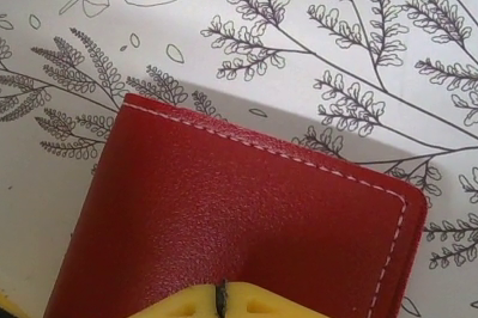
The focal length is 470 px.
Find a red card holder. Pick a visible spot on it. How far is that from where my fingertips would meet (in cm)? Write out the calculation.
Where the fingertips would meet: pixel (220, 308), depth ≈ 9.3 cm
Red card holder: pixel (199, 197), depth ≈ 10.7 cm
Ahead = object depth − fingertip depth = 10.7 − 9.3 = 1.4 cm
Right of the fingertips ≈ -0.5 cm
Down from the fingertips ≈ -2.0 cm
Straight-line distance = √(ahead² + right² + down²) = √(1.4² + (-0.5)² + (-2.0)²) = 2.5 cm
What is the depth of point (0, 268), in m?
0.13
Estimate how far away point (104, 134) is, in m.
0.13
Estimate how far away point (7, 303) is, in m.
0.12
